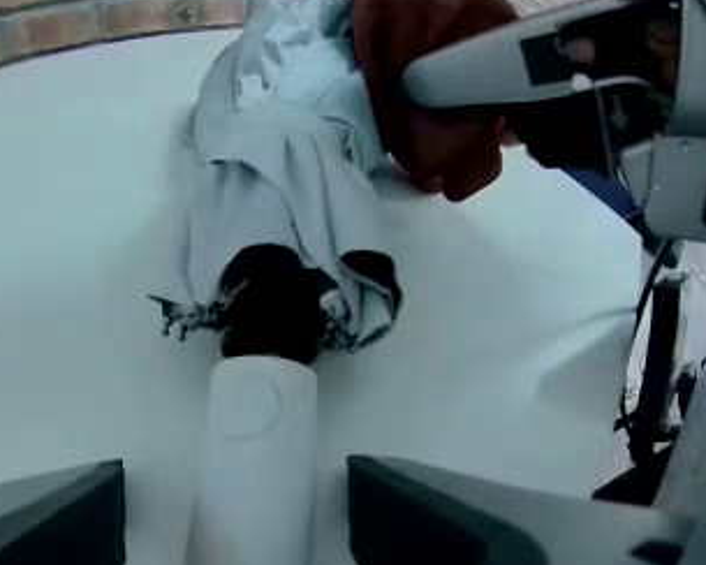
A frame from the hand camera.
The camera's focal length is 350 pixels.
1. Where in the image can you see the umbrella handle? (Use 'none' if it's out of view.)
(255, 452)
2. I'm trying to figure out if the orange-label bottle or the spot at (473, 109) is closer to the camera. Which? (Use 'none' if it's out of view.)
none
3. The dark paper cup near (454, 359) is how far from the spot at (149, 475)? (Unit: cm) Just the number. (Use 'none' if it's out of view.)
none
